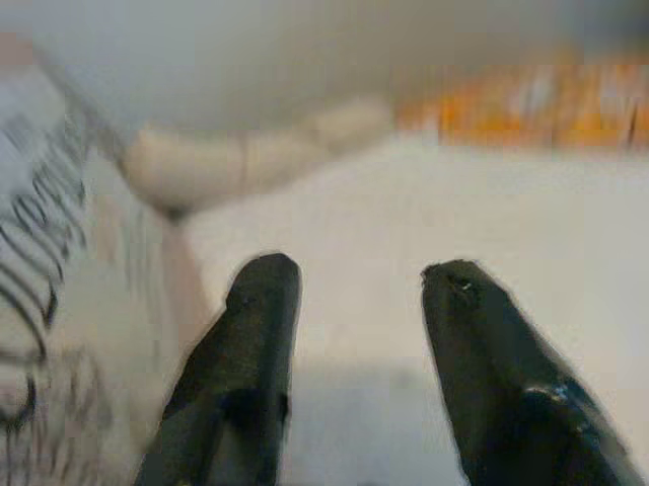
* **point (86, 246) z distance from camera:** 36.3 cm
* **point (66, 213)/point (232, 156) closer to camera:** point (66, 213)
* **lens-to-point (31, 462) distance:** 16.9 cm
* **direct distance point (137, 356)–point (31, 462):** 14.4 cm
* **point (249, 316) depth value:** 7.3 cm
